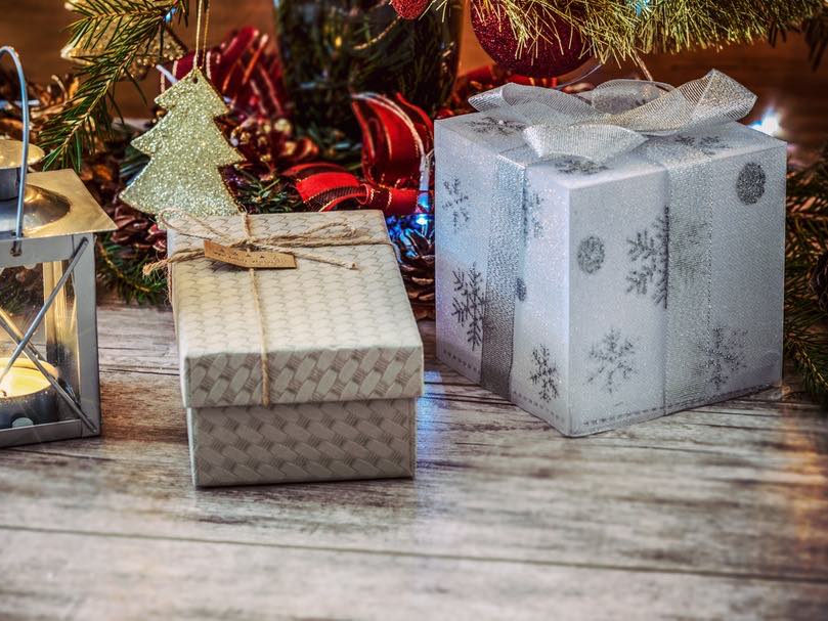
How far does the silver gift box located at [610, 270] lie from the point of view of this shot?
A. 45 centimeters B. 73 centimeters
B.
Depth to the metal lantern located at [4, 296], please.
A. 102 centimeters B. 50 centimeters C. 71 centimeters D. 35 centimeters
C.
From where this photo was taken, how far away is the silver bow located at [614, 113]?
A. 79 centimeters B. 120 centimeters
A.
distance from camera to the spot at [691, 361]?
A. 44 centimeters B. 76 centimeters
B.
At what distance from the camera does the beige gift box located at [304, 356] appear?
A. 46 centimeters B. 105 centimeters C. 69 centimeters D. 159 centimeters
C.
